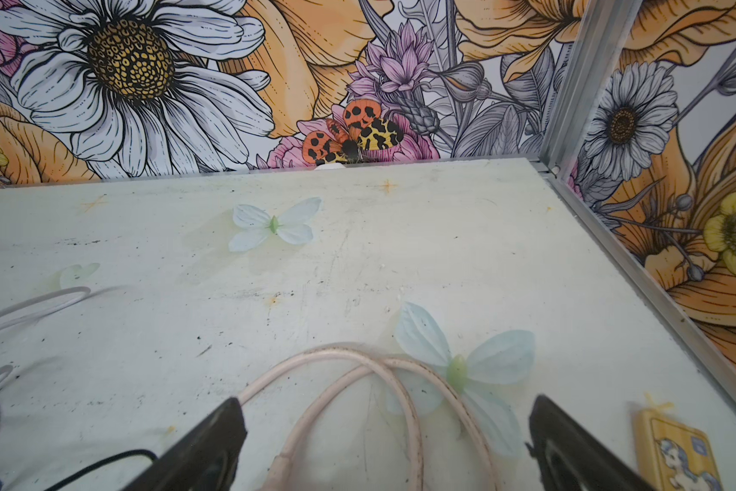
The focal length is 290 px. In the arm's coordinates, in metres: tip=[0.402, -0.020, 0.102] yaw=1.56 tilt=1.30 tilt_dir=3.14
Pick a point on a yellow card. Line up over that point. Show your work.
Yellow card: pixel (677, 452)
Spot straight below the gripper: (390, 483)
Error right in the image ≈ 0.155 m
Error up in the image ≈ 0.008 m
Image right, in the arm's axes = (cos(yaw), sin(yaw)) = (cos(1.56), sin(1.56)) = (0.011, 1.000)
Image up, in the arm's axes = (-sin(yaw), cos(yaw)) = (-1.000, 0.011)
Move = error right * image right + error up * image up = 0.155 * (0.011, 1.000) + 0.008 * (-1.000, 0.011) = (-0.006, 0.155) m
New position = tip + move = (0.402, -0.020) + (-0.006, 0.155) = (0.396, 0.135) m
Length of the move = sqrt((-0.006)^2 + 0.155^2) = 0.155 m
Already lined up (within 0.02 m)? 0.155 >= 0.02, so no
